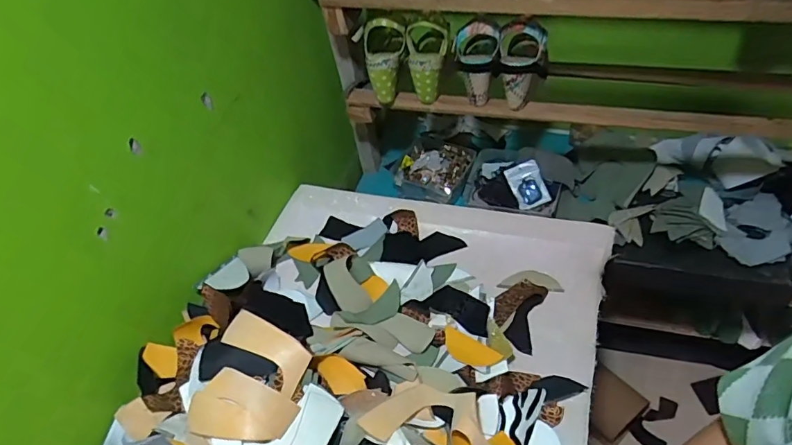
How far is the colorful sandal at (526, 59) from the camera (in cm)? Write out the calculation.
Endpoints: (522, 18), (522, 108)
True size ~ 16.3 cm
Size in the image = 108 - 18 = 90 px
Focal length ~ 490 px
Depth = focal length * true size / size in the image = 490 * 16.3 / 90 = 88.7 cm
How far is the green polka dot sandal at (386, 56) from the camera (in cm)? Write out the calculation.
Endpoints: (384, 16), (384, 105)
True size ~ 16.8 cm
Size in the image = 105 - 16 = 89 px
Depth = focal length * true size / size in the image = 490 * 16.8 / 89 = 92.5 cm
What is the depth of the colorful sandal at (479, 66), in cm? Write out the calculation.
Endpoints: (484, 17), (474, 105)
True size ~ 16.3 cm
Size in the image = sqrt((484 - 474)**2 + (105 - 17)**2) = 89 px
Depth = focal length * true size / size in the image = 490 * 16.3 / 89 = 89.7 cm
